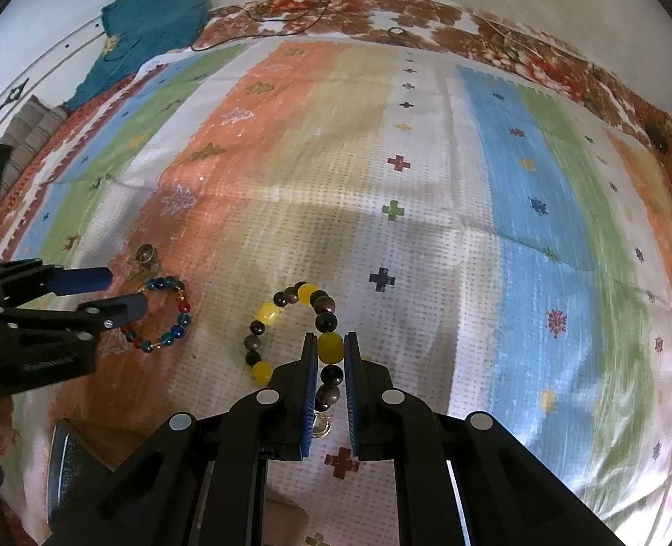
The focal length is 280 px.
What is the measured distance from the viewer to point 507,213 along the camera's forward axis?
205 millimetres

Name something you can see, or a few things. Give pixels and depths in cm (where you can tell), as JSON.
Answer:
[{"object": "thin dark cord", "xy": [286, 20]}, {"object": "yellow bead", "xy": [330, 347], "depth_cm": 11.6}, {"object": "gold charm", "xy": [321, 424], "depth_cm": 14.4}]

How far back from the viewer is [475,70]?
35.7 centimetres

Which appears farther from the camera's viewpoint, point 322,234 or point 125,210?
point 125,210

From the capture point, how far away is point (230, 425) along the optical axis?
64 mm

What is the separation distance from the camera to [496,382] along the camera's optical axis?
0.147 meters

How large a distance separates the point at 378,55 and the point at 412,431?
0.501 metres

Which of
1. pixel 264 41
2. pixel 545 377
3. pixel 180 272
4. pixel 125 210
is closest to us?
pixel 545 377

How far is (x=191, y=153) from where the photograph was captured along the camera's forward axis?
254 mm

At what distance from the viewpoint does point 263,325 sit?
0.553 ft

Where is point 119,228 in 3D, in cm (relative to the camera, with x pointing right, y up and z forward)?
(-20.8, 4.4, 21.3)

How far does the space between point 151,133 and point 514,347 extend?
447 mm

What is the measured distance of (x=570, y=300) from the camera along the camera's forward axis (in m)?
0.169

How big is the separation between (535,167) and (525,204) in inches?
2.84

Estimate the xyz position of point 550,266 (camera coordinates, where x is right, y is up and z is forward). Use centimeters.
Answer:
(17.3, 0.6, 18.2)

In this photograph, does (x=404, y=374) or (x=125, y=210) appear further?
(x=125, y=210)

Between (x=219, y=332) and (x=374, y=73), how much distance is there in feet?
1.226

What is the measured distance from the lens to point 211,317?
17.7 cm
